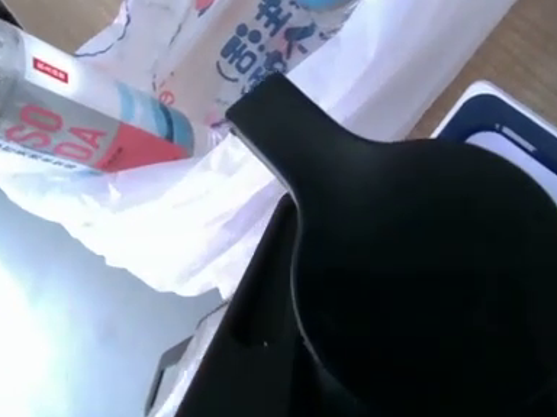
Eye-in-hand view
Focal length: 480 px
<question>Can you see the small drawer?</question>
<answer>Nope.</answer>
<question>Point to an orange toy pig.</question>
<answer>I can't spot any orange toy pig.</answer>
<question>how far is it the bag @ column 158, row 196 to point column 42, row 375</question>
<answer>approx 163.3 centimetres</answer>
